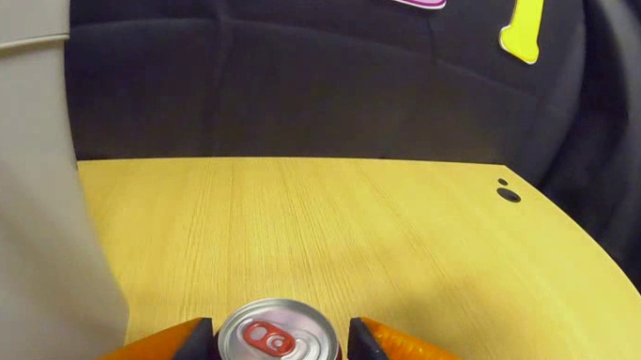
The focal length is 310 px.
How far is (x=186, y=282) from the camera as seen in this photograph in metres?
0.27

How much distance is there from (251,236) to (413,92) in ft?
1.22

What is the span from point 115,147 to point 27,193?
0.40 m

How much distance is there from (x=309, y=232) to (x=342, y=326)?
0.15 metres

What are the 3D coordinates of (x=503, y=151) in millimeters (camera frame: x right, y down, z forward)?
(446, -86, 630)

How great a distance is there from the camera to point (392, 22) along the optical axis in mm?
386

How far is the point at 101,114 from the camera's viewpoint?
0.37 metres

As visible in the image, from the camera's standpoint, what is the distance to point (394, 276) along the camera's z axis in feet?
1.06

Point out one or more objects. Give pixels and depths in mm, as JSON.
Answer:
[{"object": "pop can", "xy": [277, 352], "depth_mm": 116}, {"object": "wooden desktop", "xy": [393, 250], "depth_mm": 362}]

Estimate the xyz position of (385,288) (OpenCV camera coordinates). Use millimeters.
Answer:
(74, 133, 306)

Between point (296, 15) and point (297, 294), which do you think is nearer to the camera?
point (297, 294)

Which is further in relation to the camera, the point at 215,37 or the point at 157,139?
the point at 157,139

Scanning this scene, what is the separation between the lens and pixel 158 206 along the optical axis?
36.5 cm

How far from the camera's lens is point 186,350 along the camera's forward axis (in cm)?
9.8

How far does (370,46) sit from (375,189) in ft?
0.84

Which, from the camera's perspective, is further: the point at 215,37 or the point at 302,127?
the point at 302,127

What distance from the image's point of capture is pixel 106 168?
0.42 metres

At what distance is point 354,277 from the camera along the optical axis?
0.32 meters
